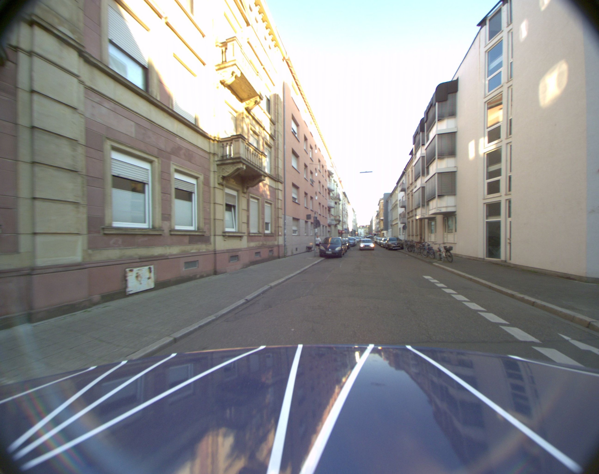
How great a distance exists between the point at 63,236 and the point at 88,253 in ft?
1.91

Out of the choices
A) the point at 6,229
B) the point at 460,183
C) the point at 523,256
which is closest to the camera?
the point at 6,229

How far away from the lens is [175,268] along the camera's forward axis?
248 inches

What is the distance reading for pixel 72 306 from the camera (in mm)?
4003

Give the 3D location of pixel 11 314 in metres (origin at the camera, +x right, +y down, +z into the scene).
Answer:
(-4.65, 1.20, 3.38)

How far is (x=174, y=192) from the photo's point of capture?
6313mm

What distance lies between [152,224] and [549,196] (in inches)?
521

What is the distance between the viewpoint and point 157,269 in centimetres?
576

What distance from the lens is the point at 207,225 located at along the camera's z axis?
305 inches

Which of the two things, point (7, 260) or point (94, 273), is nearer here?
point (7, 260)

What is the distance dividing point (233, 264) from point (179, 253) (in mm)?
2796

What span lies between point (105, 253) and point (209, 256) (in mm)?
3136

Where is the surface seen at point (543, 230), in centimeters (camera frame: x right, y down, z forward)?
(907, -35, 787)

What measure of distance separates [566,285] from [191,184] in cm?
1264

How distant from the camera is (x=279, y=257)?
44.9 feet

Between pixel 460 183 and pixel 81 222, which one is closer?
pixel 81 222

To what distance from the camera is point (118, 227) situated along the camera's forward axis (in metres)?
5.20

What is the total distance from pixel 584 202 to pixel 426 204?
12.2 m

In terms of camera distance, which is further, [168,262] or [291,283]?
[291,283]

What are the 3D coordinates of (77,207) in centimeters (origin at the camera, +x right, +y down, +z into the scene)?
(-447, -64, 420)

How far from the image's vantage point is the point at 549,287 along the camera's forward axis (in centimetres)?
651

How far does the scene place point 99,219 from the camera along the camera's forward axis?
15.0 feet

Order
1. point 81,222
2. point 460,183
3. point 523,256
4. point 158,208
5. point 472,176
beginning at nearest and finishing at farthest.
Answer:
point 81,222 → point 158,208 → point 523,256 → point 472,176 → point 460,183
